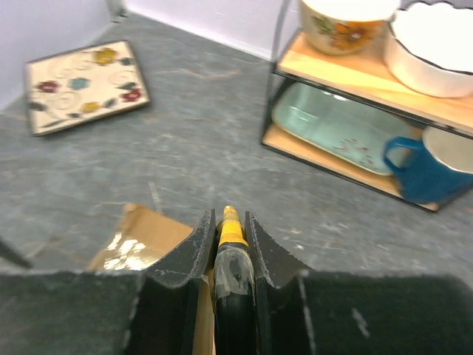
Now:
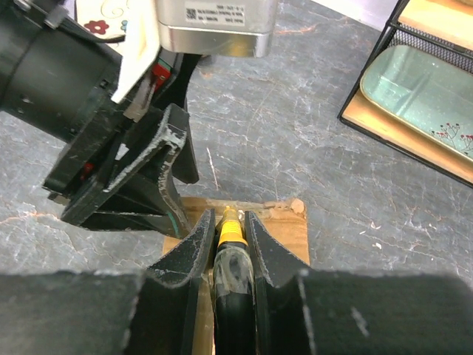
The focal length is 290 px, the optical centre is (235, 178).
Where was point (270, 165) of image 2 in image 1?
[205, 190]
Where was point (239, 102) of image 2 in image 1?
[177, 140]
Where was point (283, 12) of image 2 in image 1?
[210, 60]
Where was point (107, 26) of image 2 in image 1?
[58, 85]
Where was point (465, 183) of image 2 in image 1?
[367, 187]
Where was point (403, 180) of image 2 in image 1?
[317, 190]
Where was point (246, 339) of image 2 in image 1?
on the gripper
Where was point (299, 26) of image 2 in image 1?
[225, 71]
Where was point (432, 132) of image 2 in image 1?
[335, 148]
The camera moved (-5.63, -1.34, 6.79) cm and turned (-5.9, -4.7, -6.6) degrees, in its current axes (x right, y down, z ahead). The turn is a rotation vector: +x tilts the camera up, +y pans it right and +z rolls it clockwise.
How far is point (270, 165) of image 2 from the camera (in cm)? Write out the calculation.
In image 1: (205, 190)
Lens distortion: small
Without the rotation = (205, 190) rotated by (5.9, 4.7, 6.6) degrees = (229, 158)
Shift in x = 229 - 270 = -41 px
Pixels from centre = 229 - 235 = -6 px
Depth = (focal length · move right - pixels from centre · move ahead) / shift = (290 · (-5.63) - (-6) · 6.79) / (-41) = (-1632.7 - (-40.74)) / (-41) = -1591.96 / (-41) = 38.8 cm
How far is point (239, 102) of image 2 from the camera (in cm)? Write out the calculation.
In image 1: (177, 140)
Lens distortion: small
Without the rotation = (177, 140) rotated by (5.9, 4.7, 6.6) degrees = (207, 105)
Shift in x = 207 - 239 = -32 px
Pixels from centre = 207 - 235 = -28 px
Depth = (focal length · move right - pixels from centre · move ahead) / shift = (290 · (-5.63) - (-28) · 6.79) / (-32) = (-1632.7 - (-190.12)) / (-32) = -1442.58 / (-32) = 45.1 cm
